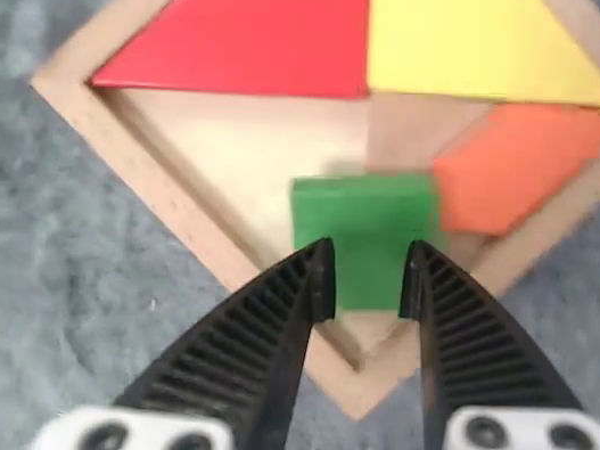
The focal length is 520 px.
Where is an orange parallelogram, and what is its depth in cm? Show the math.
Position in the image: (526, 165)
Endpoints: (490, 112), (555, 192)
Apparent size = √((555 - 490)² + (192 - 112)²) = 103 px
True size ≈ 3.0 cm
Depth = focal length × true size / apparent size = 520 × 3.0 / 103 = 15.1 cm
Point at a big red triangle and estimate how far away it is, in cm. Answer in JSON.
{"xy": [271, 11], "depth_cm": 14.2}
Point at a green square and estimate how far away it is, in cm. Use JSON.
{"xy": [361, 217], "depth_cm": 13.9}
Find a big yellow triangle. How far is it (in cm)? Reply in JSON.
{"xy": [463, 6], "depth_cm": 14.5}
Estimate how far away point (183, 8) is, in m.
0.141
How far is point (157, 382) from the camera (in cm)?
8.2
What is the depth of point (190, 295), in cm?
15.2
